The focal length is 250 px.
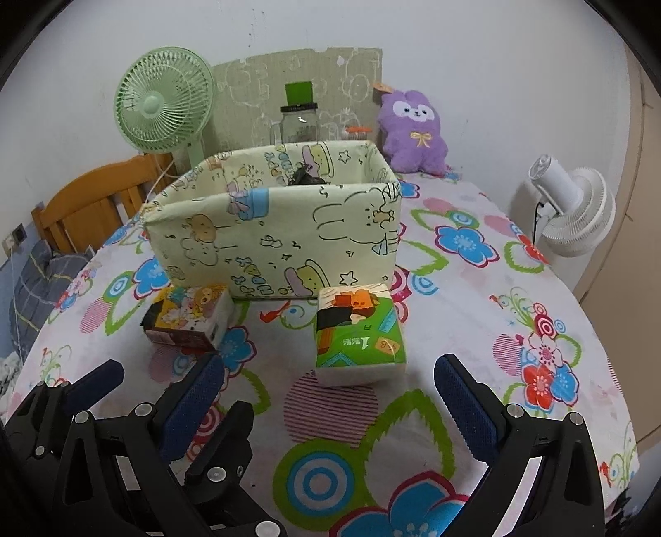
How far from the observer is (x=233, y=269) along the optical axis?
0.601ft

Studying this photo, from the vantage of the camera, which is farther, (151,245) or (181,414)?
(151,245)

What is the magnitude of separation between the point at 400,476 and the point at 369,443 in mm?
28

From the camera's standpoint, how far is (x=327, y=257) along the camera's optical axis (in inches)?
6.93

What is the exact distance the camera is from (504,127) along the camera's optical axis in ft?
1.538

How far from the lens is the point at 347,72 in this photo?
1.403 ft

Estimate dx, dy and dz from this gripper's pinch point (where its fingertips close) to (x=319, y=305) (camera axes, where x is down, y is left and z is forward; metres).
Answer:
(-0.021, 0.007, 0.044)

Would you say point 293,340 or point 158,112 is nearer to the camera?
point 293,340

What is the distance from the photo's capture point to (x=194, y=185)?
221 mm

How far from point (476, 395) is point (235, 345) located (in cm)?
16.2

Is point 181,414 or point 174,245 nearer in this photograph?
point 181,414

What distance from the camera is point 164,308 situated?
177mm

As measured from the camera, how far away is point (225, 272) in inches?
7.31

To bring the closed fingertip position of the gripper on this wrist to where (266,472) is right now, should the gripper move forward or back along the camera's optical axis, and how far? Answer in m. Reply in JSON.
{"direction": "back", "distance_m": 0.018}

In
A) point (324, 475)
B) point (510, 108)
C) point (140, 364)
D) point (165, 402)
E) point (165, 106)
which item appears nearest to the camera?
point (165, 402)

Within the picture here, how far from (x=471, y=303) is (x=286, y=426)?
17.4cm

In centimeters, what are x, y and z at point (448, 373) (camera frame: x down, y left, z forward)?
(3.9, -5.1, 9.6)

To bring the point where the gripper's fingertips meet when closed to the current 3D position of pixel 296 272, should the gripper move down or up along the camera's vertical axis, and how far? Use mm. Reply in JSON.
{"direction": "up", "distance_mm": 44}

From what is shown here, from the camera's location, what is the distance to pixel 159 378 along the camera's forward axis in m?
0.155

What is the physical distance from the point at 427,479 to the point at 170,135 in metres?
0.546

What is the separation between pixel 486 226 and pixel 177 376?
38.2 centimetres

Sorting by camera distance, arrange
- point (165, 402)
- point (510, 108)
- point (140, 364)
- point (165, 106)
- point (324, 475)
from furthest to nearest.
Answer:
point (510, 108), point (165, 106), point (140, 364), point (324, 475), point (165, 402)

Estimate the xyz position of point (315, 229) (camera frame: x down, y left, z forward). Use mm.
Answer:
(-34, 8, 159)

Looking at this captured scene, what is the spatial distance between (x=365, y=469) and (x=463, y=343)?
0.371 feet

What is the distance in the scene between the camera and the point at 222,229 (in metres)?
0.160

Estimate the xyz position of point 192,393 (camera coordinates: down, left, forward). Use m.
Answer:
(0.041, 0.050, 0.078)

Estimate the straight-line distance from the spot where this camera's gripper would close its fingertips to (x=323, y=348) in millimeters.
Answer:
17
